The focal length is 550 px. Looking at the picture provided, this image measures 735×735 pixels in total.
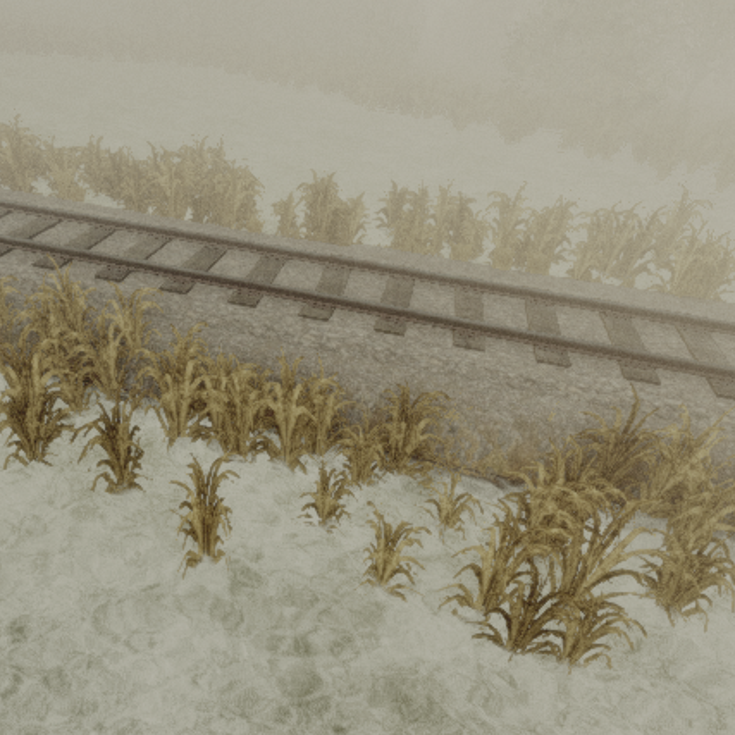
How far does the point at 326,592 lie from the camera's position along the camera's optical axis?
6210 millimetres

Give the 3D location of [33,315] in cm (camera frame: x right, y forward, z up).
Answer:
(-455, 696, 71)

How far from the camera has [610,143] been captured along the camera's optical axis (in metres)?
22.6

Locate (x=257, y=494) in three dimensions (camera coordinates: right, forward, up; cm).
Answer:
(-147, 715, -163)

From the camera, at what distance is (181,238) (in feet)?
34.4

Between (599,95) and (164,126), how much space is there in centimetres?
1924

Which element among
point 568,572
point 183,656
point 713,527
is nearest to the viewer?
point 183,656

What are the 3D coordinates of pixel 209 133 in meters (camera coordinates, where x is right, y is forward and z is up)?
(-6.88, 22.54, 10.15)

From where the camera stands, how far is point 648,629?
6535mm

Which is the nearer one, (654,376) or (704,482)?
(704,482)

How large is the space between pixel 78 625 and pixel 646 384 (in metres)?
7.90

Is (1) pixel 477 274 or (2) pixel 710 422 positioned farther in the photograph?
(1) pixel 477 274

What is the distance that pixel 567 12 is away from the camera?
22756 mm

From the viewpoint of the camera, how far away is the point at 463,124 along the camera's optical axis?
24.7m

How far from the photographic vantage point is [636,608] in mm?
6719

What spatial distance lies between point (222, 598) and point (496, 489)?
3665mm

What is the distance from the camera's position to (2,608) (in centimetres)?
541

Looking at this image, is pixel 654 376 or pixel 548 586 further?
pixel 654 376

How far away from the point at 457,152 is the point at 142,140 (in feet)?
42.2

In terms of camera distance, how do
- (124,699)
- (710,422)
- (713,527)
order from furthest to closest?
(710,422), (713,527), (124,699)

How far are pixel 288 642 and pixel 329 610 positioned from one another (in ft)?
1.86
